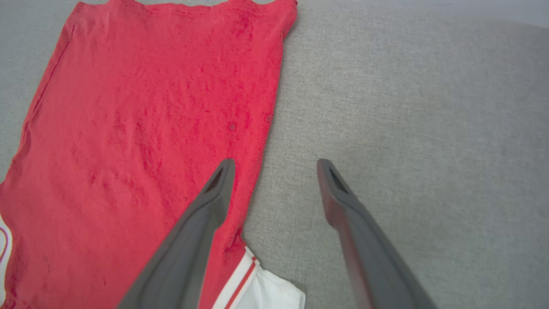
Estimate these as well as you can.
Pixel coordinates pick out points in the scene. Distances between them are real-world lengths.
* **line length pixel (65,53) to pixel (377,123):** 42.5 centimetres.
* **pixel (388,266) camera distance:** 6.1 centimetres.
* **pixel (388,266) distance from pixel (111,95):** 31.9 centimetres.
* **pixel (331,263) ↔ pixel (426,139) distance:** 14.4 centimetres.
